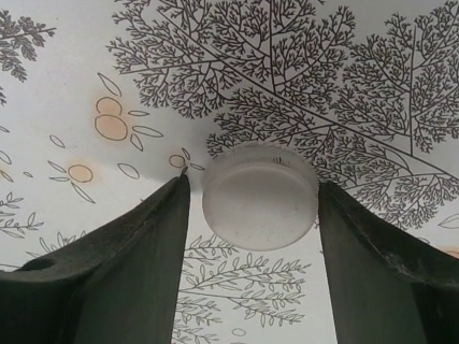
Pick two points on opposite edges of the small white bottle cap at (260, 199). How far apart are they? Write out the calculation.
Real size ≈ 3.9 cm
Edge pixels: (260, 144), (260, 251)
Apparent size = 251 − 144 = 107 px
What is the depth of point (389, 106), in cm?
13.3
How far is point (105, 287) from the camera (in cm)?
6.8
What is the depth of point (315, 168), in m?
0.147
